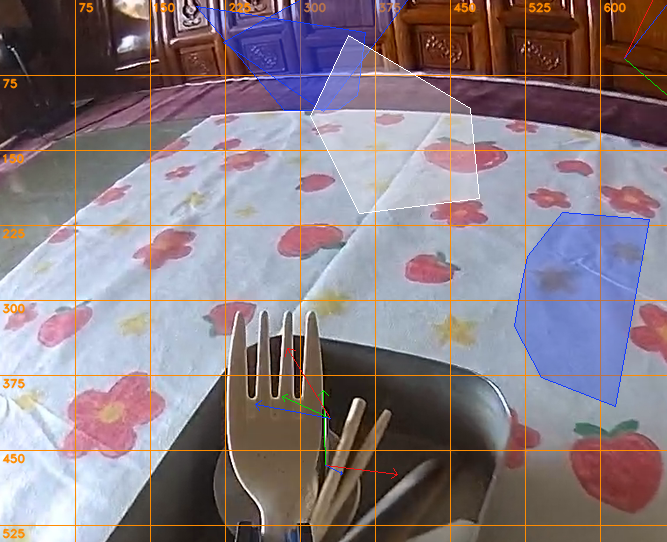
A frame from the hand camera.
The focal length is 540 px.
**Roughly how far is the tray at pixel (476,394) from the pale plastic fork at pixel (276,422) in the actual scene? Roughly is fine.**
0.10 meters

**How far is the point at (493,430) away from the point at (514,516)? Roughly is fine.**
0.05 meters

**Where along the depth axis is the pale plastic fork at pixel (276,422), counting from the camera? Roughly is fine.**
0.14 meters

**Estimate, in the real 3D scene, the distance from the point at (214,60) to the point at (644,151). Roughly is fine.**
1.25 meters

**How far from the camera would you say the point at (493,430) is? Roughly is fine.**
0.20 meters

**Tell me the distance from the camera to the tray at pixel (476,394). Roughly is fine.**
0.20 meters

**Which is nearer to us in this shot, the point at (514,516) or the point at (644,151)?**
The point at (514,516)

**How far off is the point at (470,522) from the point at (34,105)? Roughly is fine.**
1.84 meters

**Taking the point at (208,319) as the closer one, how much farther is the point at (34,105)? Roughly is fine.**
1.21 meters

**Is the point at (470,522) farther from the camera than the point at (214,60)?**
No

